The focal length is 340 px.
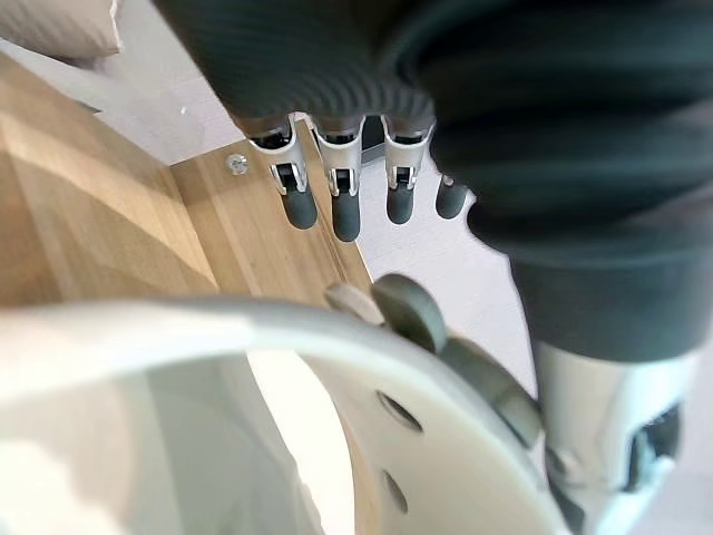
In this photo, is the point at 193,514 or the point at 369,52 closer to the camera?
the point at 369,52

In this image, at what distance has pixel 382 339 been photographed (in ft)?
0.164

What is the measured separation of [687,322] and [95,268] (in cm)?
11.7

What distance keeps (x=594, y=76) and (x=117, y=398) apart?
0.339ft

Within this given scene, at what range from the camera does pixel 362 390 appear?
0.067 m

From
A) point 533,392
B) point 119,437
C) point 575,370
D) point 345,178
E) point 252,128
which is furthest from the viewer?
point 533,392

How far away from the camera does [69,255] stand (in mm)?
80

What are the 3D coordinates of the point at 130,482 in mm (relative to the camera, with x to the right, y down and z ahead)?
(-51, 44, 73)

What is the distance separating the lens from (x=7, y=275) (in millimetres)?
64

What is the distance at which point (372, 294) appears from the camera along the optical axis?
2.24 inches

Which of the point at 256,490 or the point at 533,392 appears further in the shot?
the point at 533,392

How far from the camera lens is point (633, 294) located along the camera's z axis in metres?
0.036

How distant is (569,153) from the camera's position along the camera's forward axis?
0.040 m

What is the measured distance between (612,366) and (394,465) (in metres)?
0.051

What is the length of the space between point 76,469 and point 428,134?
12.0 cm

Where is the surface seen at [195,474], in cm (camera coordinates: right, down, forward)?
(-4.7, 5.5, 9.3)

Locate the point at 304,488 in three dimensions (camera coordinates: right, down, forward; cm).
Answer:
(-2.6, 8.9, 14.2)

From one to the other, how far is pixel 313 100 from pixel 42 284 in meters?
0.069

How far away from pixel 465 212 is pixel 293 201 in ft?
0.456

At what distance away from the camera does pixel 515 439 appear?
0.052m

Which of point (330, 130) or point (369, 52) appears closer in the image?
point (369, 52)

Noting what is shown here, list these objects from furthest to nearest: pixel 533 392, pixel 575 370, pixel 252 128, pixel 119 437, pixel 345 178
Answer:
pixel 533 392 > pixel 345 178 > pixel 252 128 > pixel 119 437 > pixel 575 370

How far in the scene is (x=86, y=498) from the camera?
63 mm
